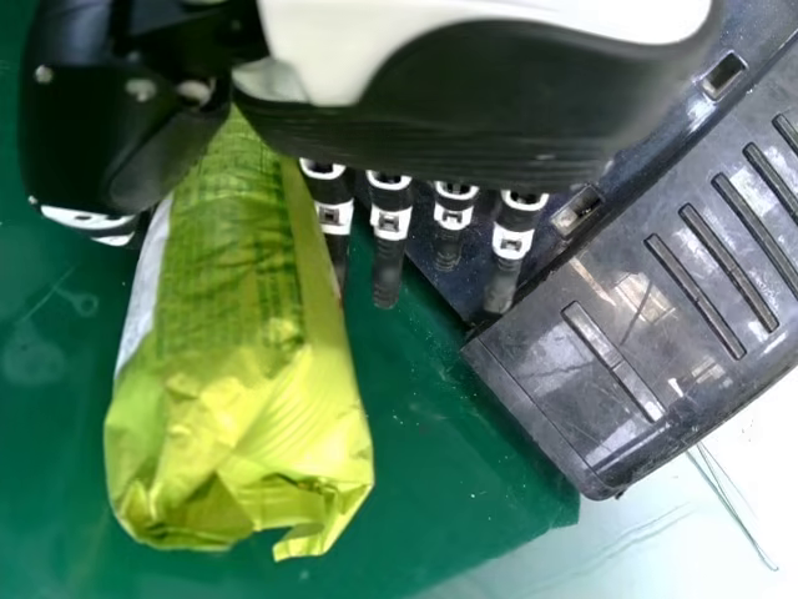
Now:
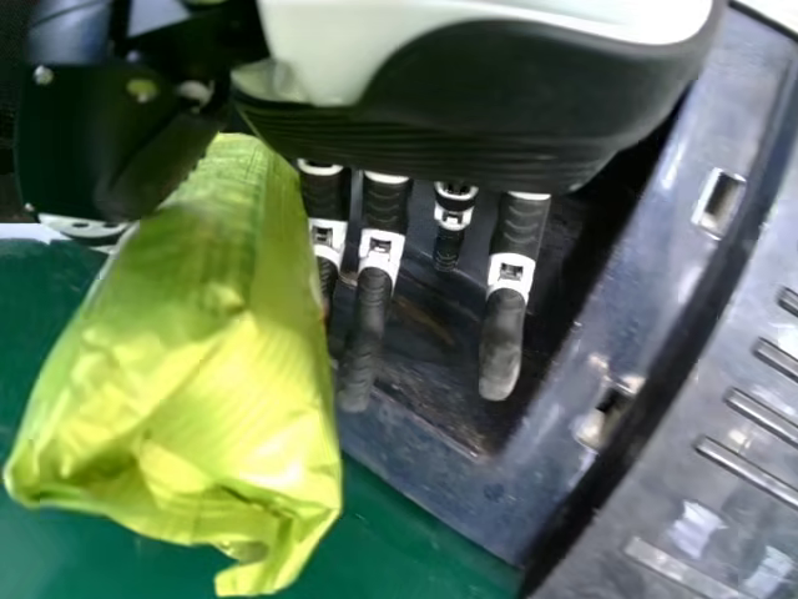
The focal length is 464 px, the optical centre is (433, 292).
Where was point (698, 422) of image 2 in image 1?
[656, 224]
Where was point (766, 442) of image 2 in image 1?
[707, 265]
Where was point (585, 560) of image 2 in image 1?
[529, 315]
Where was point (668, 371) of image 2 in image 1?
[645, 179]
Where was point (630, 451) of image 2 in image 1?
[593, 232]
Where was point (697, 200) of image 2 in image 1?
[712, 60]
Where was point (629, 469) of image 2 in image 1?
[588, 244]
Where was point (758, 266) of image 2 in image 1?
[742, 119]
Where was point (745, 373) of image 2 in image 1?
[705, 199]
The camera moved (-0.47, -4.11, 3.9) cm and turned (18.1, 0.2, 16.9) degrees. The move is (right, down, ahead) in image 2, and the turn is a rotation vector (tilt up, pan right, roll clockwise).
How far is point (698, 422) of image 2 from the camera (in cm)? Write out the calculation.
Same point in image 1: (656, 224)
Lens distortion: too large to triangulate
Depth by eye: about 14.0 cm
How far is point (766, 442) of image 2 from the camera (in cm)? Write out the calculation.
Same point in image 1: (707, 265)
Lens distortion: too large to triangulate
Depth by eye: about 13.3 cm
